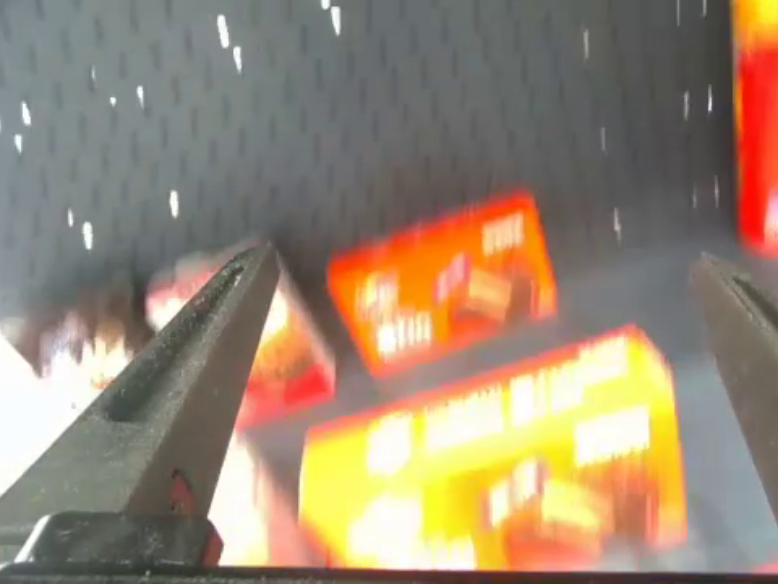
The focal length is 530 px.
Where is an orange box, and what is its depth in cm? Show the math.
Location: (500, 463)
Edge pixels: (305, 523), (677, 428)
Apparent span = sqrt((677 - 305)^2 + (523 - 428)^2) = 384 px
Real span: about 17.8 cm
Distance from the camera = focal length * real span / apparent span = 530 * 17.8 / 384 = 24.6 cm
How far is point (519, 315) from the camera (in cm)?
46.4
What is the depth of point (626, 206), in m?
0.477
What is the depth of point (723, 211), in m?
0.496
